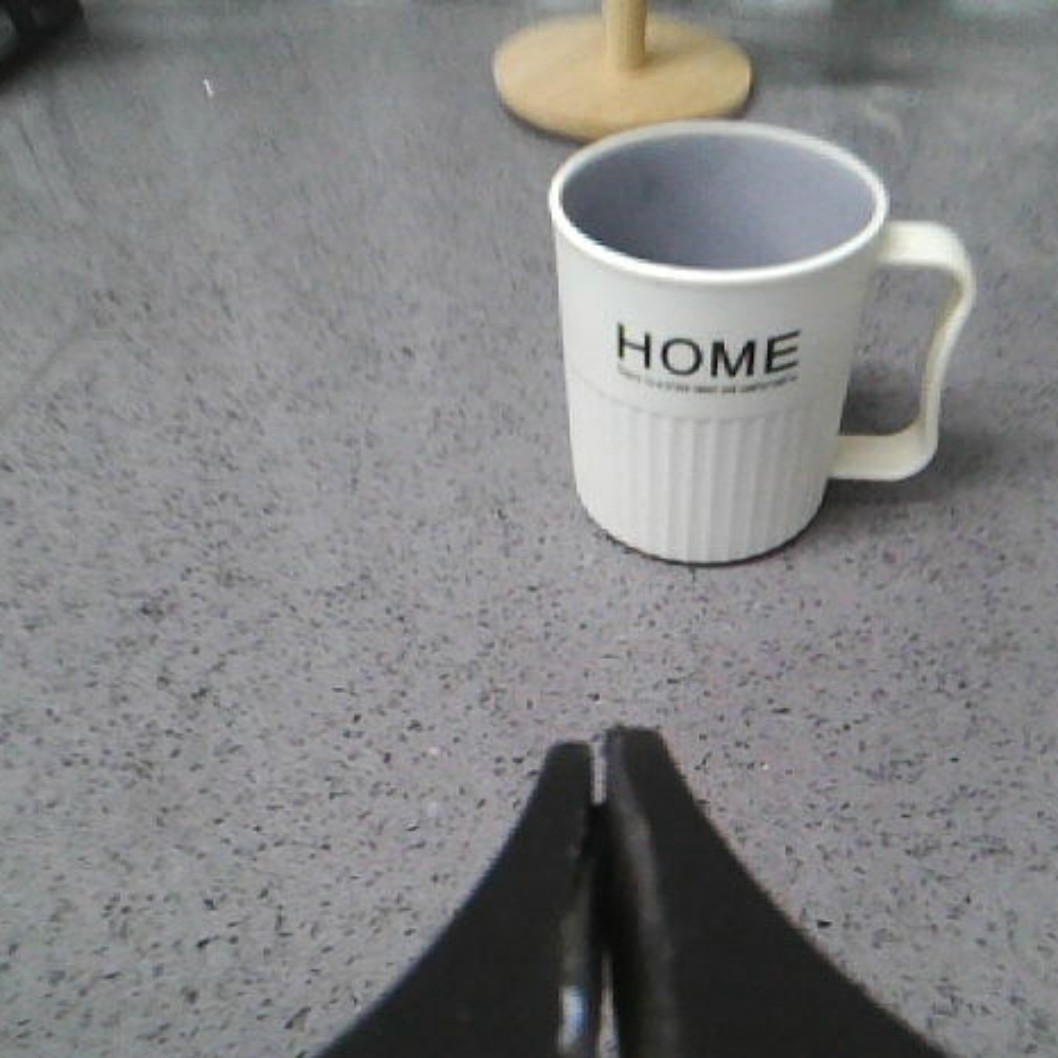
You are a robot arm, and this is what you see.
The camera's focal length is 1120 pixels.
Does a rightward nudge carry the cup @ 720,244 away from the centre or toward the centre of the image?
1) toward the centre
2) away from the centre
2
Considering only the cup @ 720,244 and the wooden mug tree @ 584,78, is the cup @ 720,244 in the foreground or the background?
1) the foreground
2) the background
1
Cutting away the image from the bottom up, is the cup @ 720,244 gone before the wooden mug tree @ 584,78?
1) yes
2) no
1
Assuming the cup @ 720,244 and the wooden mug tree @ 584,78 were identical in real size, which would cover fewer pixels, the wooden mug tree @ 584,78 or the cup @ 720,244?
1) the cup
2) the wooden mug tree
2
